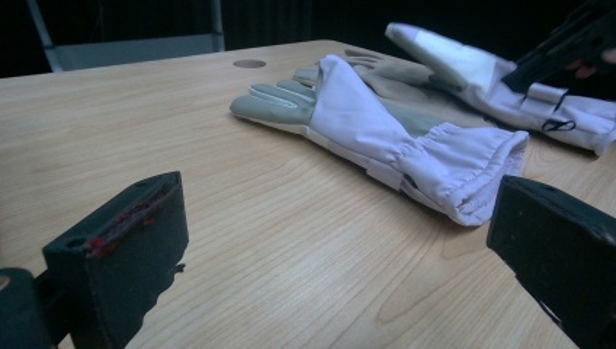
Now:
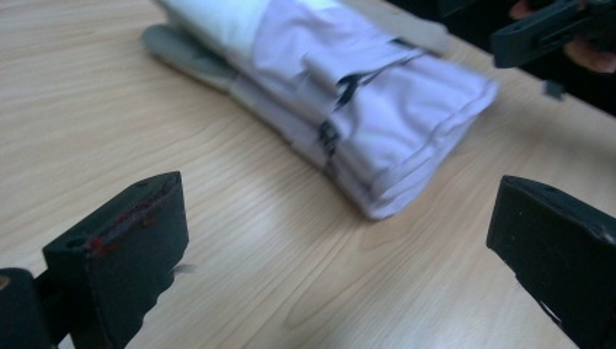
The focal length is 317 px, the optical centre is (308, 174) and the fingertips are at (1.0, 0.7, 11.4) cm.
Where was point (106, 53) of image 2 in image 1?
[202, 116]
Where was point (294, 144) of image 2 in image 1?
[368, 171]
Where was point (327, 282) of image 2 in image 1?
[414, 285]
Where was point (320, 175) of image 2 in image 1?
[395, 196]
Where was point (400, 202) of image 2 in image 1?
[482, 215]
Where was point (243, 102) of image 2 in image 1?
[318, 142]
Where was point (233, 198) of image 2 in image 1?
[315, 215]
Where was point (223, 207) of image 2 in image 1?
[307, 221]
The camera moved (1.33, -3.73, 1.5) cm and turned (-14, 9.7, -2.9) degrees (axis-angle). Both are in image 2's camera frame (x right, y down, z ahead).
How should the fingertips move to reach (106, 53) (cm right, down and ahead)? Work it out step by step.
In image 1: (202, 116)
Lens distortion: small
Corrected for the turn = (202, 116) rotated by (14, -9.7, 2.9) degrees = (131, 14)
Shift in y = 14 - 53 = -39 px
Pixels from centre = 14 - 174 = -160 px
Depth = (focal length × move down - pixels from centre × move ahead) / shift = (317 × (-3.73) - (-160) × 1.5) / (-39) = (-1182.41 - (-240)) / (-39) = -942.41 / (-39) = 24.2 cm
Right of the camera ≈ -15.6 cm
Down from the camera ≈ -9.4 cm
From the fingertips = (right, down, depth) - fingertips = (-15.6, -9.4, 24.2) - (1.0, 0.7, 11.4) = (-16.6, -10.1, 12.8) cm
Would closing now pinch that exact spot? no
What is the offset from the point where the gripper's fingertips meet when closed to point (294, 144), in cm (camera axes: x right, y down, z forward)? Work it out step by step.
In image 1: (368, 171)
Lens distortion: small
Corrected for the turn = (368, 171) rotated by (14, -9.7, 2.9) degrees = (316, 94)
Shift in y = 94 - 144 = -50 px
Pixels from centre = 94 - 174 = -80 px
Depth = (focal length × move down - pixels from centre × move ahead) / shift = (317 × (-3.73) - (-80) × 1.5) / (-50) = (-1182.41 - (-120)) / (-50) = -1062.41 / (-50) = 21.2 cm
Right of the camera = (x - centre x) × depth / focal length = (294 - 308) × 21.2 / 317 = -0.9 cm
Down from the camera = (y - centre y) × depth / focal length = (144 - 174) × 21.2 / 317 = -2.0 cm
From the fingertips = (right, down, depth) - fingertips = (-0.9, -2.0, 21.2) - (1.0, 0.7, 11.4) = (-1.9, -2.7, 9.8) cm
Would closing now pinch that exact spot? no
